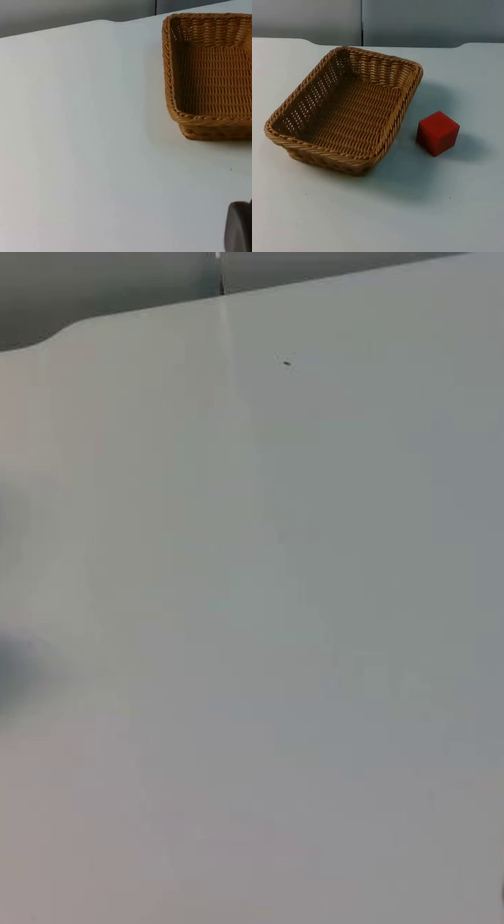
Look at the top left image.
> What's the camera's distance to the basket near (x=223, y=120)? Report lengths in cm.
45.2 cm
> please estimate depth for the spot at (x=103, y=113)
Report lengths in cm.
56.5 cm
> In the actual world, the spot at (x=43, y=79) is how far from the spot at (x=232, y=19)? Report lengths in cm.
38.2 cm
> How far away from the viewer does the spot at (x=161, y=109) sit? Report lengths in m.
0.563 m
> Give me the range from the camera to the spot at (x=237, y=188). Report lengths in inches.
17.8 in
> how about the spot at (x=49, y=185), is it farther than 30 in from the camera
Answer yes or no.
no
